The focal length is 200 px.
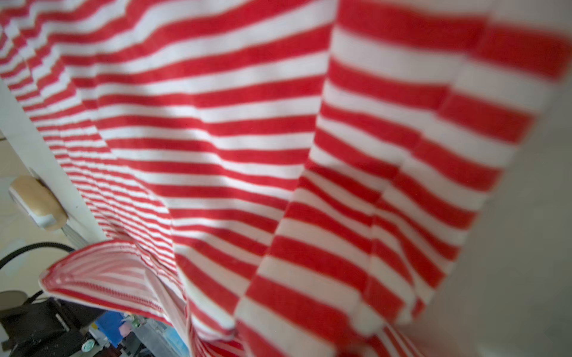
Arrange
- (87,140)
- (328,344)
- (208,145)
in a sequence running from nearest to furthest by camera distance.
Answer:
(328,344)
(208,145)
(87,140)

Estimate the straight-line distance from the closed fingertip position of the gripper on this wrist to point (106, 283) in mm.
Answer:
175

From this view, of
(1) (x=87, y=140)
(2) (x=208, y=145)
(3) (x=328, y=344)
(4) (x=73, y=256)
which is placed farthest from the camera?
(4) (x=73, y=256)

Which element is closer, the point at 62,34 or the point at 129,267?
the point at 62,34

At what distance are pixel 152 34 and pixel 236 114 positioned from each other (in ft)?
0.121

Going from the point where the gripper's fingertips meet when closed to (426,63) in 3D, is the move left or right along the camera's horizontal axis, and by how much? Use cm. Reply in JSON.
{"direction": "right", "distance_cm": 3.0}

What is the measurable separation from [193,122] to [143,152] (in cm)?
3.6

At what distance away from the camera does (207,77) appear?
63 mm

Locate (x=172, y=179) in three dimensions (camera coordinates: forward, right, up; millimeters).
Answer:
(93, -54, -2)

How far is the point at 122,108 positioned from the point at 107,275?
0.160m

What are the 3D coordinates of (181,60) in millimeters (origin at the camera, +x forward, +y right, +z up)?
(65, -35, 35)

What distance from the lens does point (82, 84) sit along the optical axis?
0.100 m

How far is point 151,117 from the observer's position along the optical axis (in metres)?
0.084

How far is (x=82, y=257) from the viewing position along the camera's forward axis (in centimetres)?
17.4

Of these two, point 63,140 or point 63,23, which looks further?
point 63,140

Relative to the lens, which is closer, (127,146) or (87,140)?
(127,146)

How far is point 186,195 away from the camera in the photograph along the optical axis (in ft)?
0.307

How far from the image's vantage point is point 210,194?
0.294ft

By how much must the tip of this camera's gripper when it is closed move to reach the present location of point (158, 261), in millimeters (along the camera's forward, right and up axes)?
(83, -116, -21)

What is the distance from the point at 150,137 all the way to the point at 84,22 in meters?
0.048

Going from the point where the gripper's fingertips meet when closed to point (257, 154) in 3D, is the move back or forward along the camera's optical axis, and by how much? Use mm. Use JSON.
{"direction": "back", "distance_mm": 25}

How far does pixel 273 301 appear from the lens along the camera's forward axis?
2.39 inches

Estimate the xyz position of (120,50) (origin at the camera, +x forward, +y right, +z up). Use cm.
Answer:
(7.7, -6.5, 4.5)

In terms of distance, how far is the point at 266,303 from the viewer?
61 mm

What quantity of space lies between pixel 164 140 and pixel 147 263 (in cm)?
15.7

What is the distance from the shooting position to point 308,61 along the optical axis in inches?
2.02

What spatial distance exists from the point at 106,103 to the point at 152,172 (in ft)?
0.121
